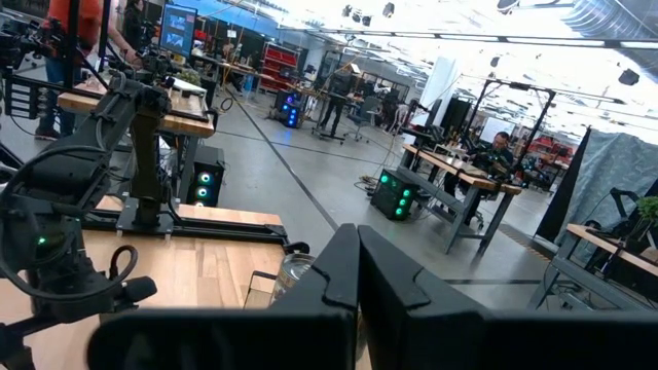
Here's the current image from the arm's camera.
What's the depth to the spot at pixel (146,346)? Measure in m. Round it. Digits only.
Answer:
0.03
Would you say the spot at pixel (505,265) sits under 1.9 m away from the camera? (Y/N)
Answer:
N
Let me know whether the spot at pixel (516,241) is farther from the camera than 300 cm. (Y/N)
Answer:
Y
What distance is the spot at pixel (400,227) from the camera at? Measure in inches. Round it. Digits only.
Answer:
147
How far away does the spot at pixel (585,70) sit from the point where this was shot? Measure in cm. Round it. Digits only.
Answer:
451
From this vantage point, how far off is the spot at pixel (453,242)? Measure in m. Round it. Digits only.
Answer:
3.46
